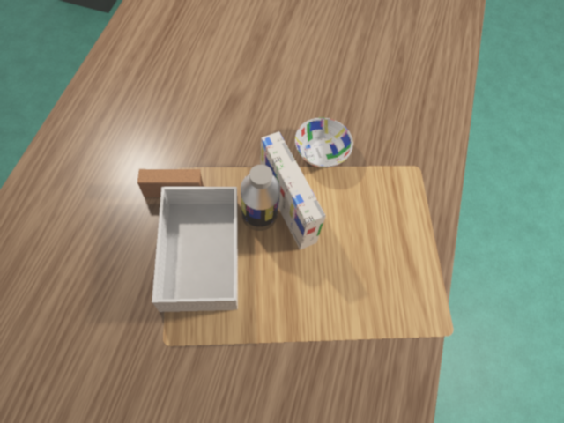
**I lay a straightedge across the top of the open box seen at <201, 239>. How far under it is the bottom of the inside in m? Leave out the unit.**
0.048

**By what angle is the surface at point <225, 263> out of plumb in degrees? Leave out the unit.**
90

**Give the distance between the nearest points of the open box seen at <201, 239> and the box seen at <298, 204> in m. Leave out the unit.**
0.055

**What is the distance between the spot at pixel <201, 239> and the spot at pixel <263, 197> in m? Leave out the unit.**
0.131

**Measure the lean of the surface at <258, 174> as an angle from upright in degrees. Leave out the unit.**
90

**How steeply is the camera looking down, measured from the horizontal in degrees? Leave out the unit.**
64

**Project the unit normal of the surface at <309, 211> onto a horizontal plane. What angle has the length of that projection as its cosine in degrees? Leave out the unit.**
90

